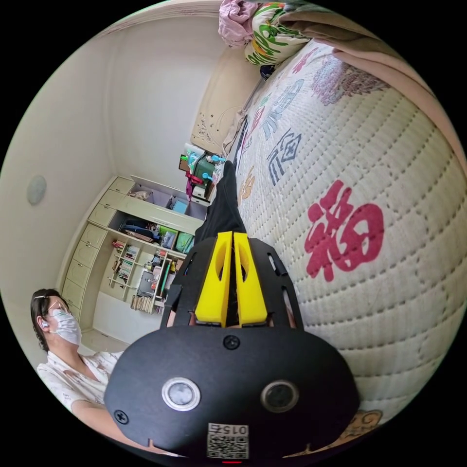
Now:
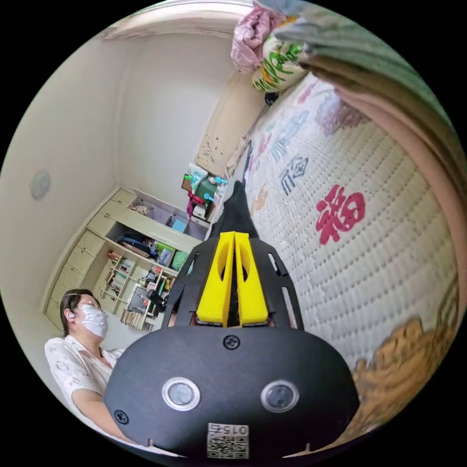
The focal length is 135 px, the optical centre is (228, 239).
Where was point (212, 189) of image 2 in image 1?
[210, 168]
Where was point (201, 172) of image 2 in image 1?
[198, 152]
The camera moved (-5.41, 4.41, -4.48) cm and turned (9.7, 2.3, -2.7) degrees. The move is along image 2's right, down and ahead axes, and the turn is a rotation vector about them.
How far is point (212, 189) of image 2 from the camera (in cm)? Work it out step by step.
Same point in image 1: (210, 168)
Lens distortion: too large to triangulate
Depth ≈ 236.5 cm
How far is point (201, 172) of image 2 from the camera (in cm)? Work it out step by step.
Same point in image 1: (198, 152)
Lens distortion: too large to triangulate
Depth ≈ 243.3 cm
